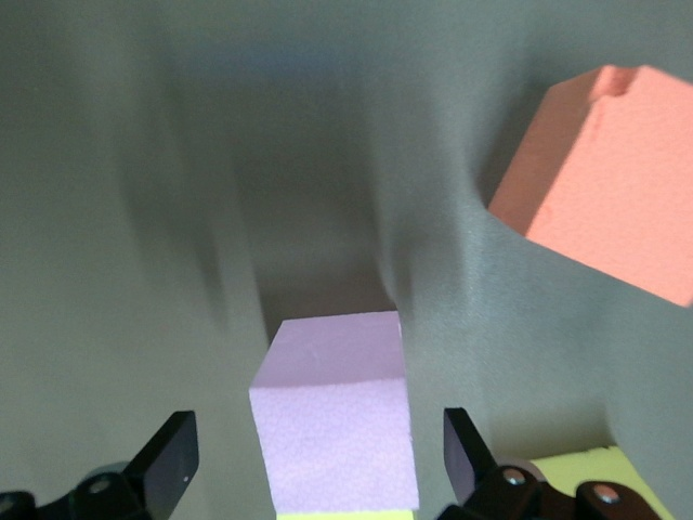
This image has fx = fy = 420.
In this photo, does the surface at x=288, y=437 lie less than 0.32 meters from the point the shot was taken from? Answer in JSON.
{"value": true}
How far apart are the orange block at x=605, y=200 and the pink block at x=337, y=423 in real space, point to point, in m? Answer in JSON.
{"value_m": 0.116}
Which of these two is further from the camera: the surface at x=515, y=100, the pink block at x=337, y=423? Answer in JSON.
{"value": "surface at x=515, y=100"}
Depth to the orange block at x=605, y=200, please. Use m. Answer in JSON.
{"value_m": 0.130}
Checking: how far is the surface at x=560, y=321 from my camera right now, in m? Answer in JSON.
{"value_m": 0.204}
